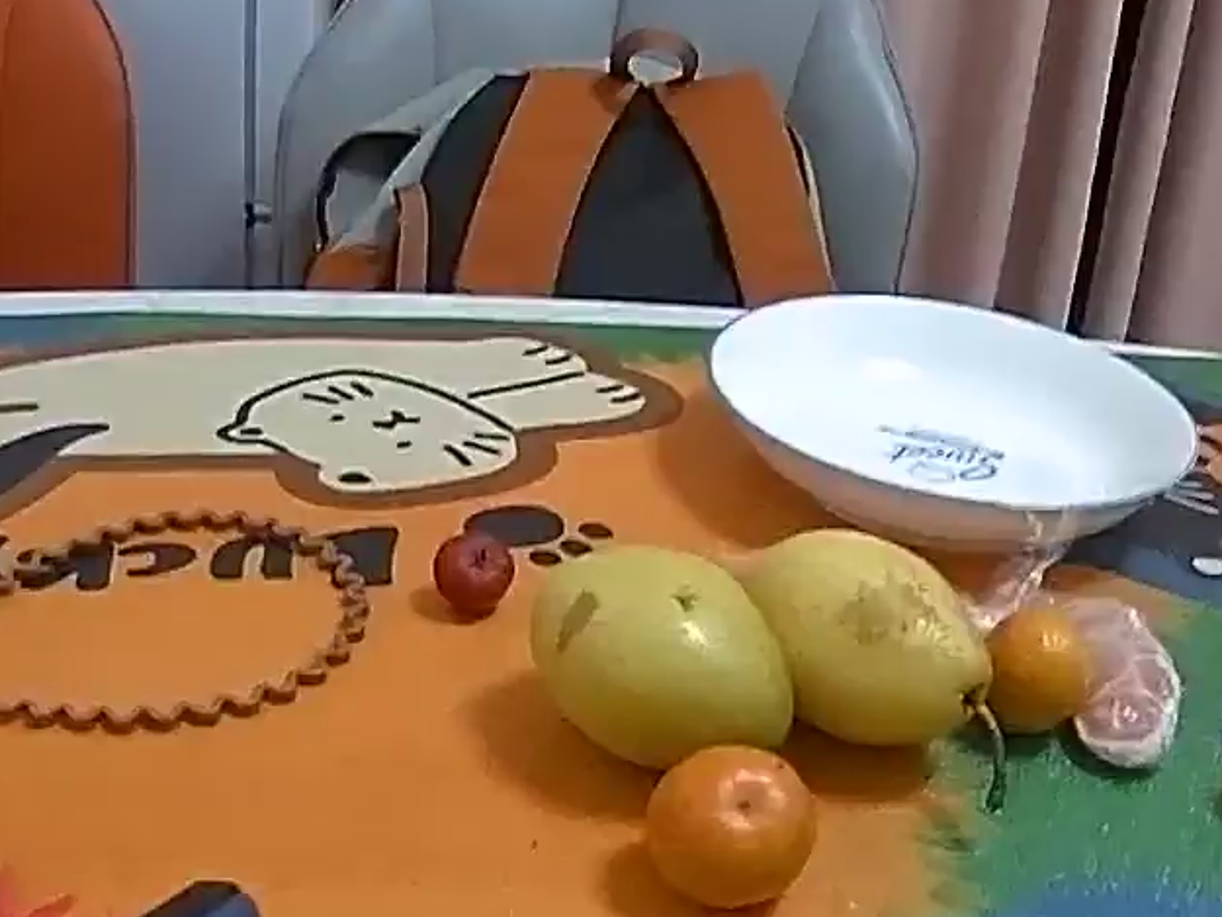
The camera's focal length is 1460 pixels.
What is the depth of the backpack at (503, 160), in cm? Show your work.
Physical size ≈ 33.9 cm
Edges: (334, 153), (809, 173)
Size in pixels = √((809 - 334)² + (173 - 153)²) = 475 px
Distance from the camera = focal length × physical size / size in pixels = 1460 × 33.9 / 475 = 104.2 cm
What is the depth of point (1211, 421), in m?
0.71
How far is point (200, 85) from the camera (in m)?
1.19
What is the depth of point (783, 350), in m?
0.64
